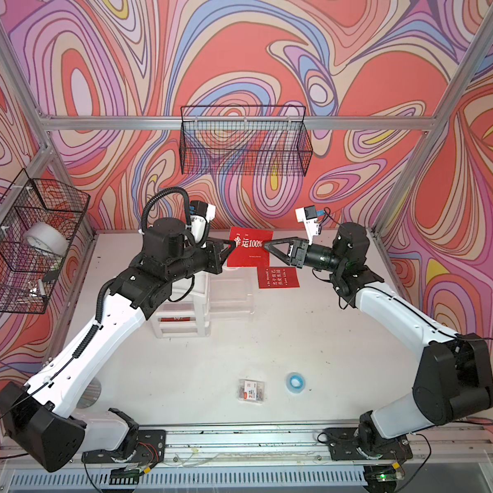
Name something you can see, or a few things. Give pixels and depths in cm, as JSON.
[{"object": "white tape roll in basket", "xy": [38, 234], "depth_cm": 76.7}, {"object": "blue tape roll", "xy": [296, 382], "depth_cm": 84.8}]
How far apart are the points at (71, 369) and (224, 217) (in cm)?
89.5
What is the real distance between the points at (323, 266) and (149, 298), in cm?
41.2
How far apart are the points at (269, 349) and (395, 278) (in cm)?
59.4
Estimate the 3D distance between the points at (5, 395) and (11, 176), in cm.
60.0
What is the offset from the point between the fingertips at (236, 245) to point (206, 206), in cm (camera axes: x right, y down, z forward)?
-6.5, -7.3, -7.8
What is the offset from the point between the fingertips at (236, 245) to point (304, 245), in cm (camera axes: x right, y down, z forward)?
15.3, 0.0, -0.7
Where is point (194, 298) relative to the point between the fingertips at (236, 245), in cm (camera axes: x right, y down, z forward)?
-10.1, 13.3, 8.2
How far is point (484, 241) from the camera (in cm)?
75.7
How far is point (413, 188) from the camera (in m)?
1.047
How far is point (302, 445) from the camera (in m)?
0.763
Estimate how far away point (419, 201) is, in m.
1.037
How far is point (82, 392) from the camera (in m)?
0.434
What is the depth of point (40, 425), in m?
0.376
